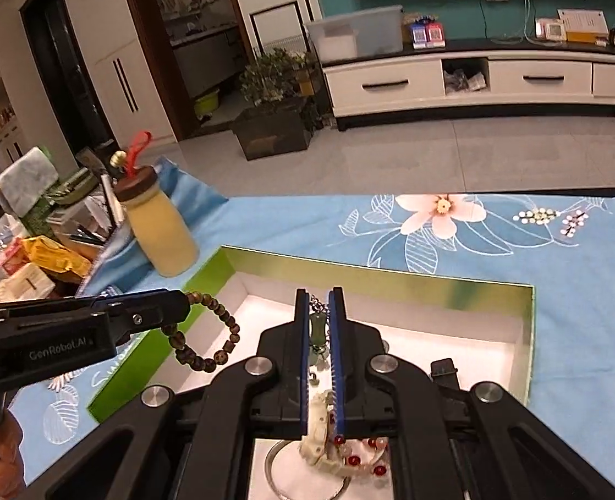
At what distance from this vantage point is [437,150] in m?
1.38

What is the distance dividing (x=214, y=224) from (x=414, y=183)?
37.99 inches

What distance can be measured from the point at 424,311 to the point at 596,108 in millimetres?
1914

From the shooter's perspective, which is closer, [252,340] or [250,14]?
[252,340]

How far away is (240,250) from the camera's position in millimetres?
312

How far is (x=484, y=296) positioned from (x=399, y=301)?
68mm

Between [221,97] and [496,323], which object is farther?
[221,97]

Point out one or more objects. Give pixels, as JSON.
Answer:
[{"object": "ring", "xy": [294, 487]}]

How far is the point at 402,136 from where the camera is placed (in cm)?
156.7

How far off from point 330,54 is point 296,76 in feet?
0.96

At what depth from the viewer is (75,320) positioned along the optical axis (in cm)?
10.4

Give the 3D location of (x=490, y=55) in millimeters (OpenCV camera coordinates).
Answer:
(875, -905, 1240)

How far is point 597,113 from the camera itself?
1217mm

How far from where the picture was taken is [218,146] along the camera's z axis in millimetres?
2178

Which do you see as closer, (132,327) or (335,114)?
(132,327)

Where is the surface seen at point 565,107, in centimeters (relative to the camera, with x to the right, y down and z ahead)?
(137.2, -71.4, 128.7)

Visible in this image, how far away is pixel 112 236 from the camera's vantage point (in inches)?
15.82

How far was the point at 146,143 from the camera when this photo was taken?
37.6 cm
